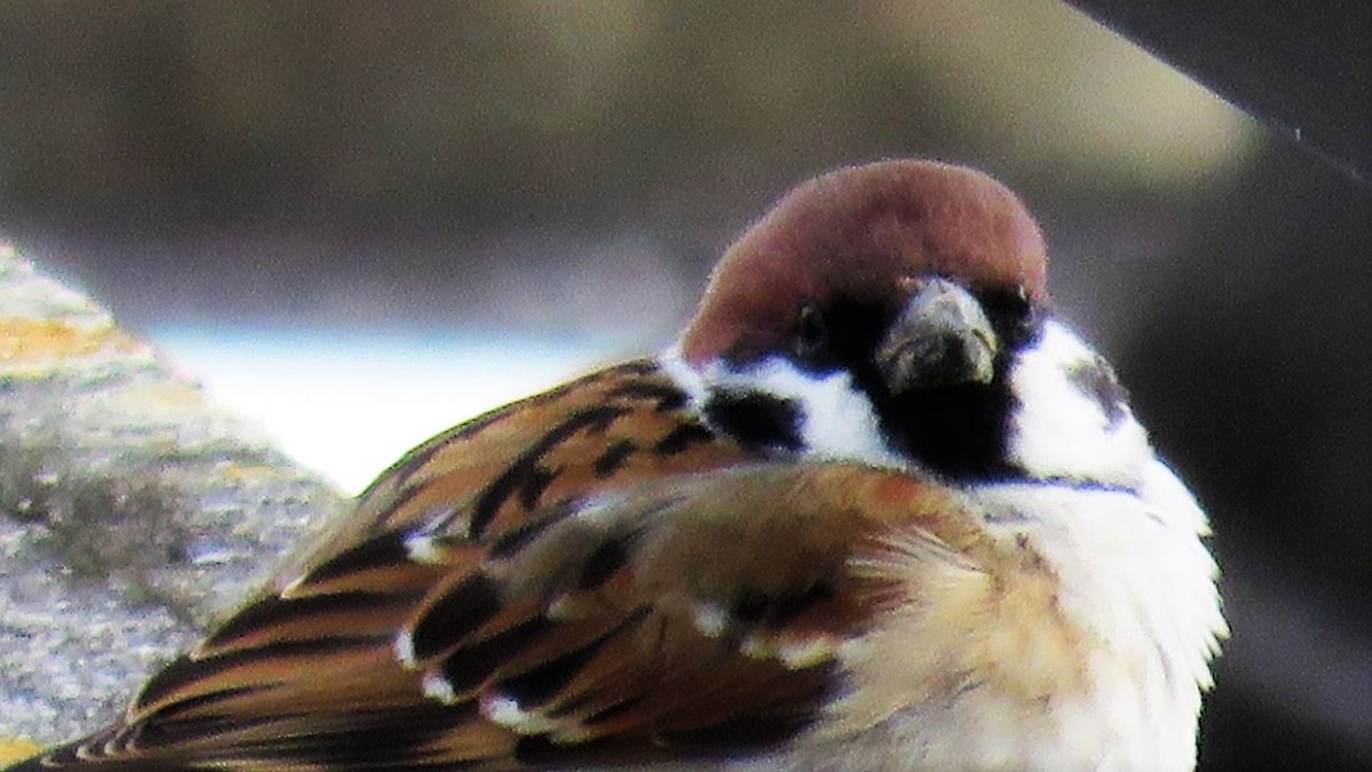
In this image, the depth of the sparrow is roughly 6.7 inches.
